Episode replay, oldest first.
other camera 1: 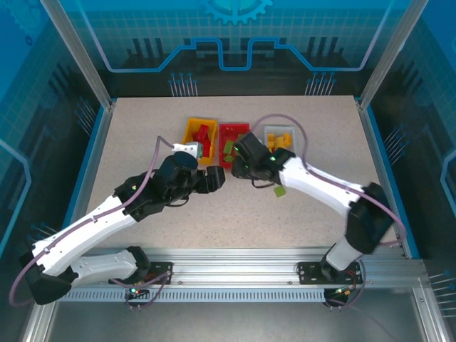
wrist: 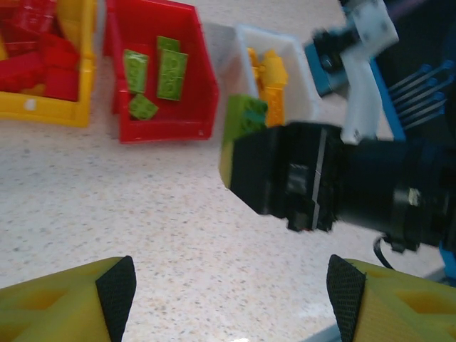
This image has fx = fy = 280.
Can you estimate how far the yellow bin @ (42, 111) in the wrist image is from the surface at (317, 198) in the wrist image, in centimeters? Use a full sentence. Going straight from the surface at (317, 198) in the wrist image to the yellow bin @ (42, 111) in the wrist image covers 29.3 cm.
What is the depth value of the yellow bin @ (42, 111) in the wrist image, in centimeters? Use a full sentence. The picture puts the yellow bin @ (42, 111) in the wrist image at a depth of 29.0 cm.
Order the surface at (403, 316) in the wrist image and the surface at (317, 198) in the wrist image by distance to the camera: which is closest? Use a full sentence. Between the surface at (403, 316) in the wrist image and the surface at (317, 198) in the wrist image, the one closer to the camera is the surface at (403, 316) in the wrist image.
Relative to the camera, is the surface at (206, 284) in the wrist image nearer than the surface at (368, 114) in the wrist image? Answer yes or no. No.
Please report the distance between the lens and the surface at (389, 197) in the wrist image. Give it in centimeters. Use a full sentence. Along the camera's viewing axis, the surface at (389, 197) in the wrist image is 14.4 cm out.
